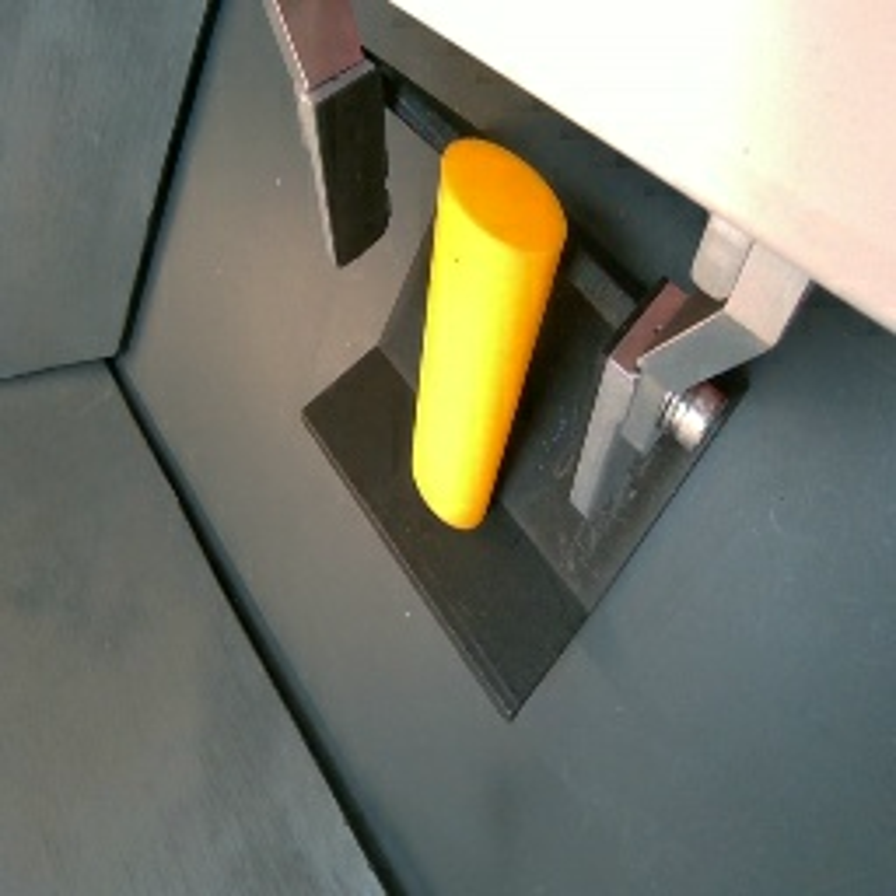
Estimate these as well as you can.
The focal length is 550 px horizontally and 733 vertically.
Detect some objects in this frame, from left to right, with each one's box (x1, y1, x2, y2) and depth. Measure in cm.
1. black plastic holder: [304, 242, 707, 718]; 19.5 cm
2. yellow cylinder: [413, 140, 567, 528]; 12.0 cm

